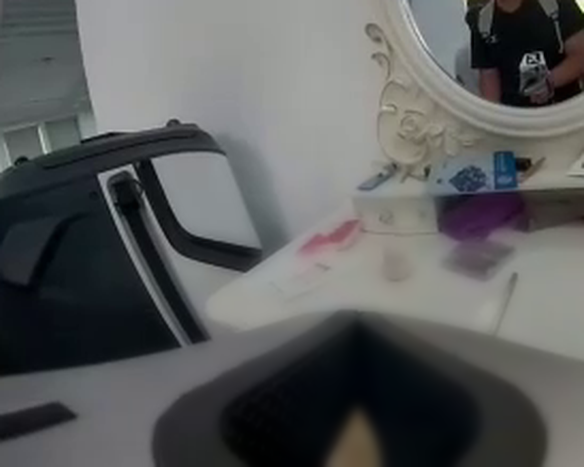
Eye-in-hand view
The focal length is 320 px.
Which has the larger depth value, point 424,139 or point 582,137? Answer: Point 424,139
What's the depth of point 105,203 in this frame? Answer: 57.8 cm
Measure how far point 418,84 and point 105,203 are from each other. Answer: 63.0 cm
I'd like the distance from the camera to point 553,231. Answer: 41.1 cm
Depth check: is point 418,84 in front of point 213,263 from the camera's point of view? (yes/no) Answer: Yes
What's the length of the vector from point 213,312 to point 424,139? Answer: 49.2 cm
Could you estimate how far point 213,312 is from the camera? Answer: 53.4 cm
